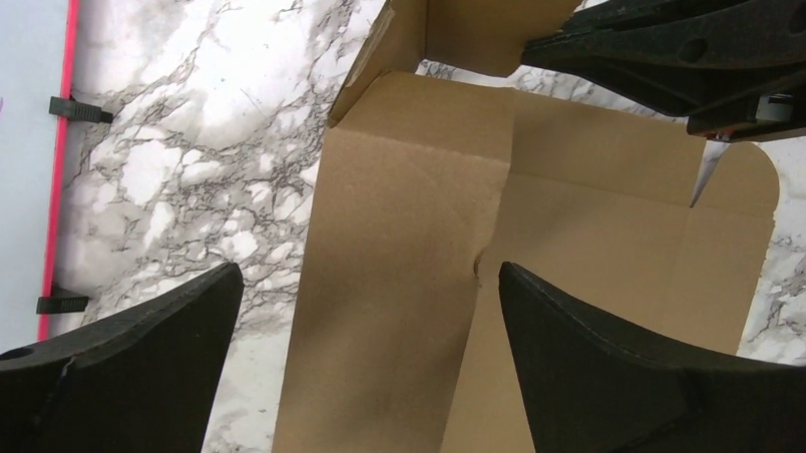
Suppose a robot must pull the black clip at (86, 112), not push it, so it lines up with the image centre. Which side of the black clip should the gripper hold, right or left? right
To open up the sideways distance to the black clip, should the arm shift right or left as seen by the wrist camera? right
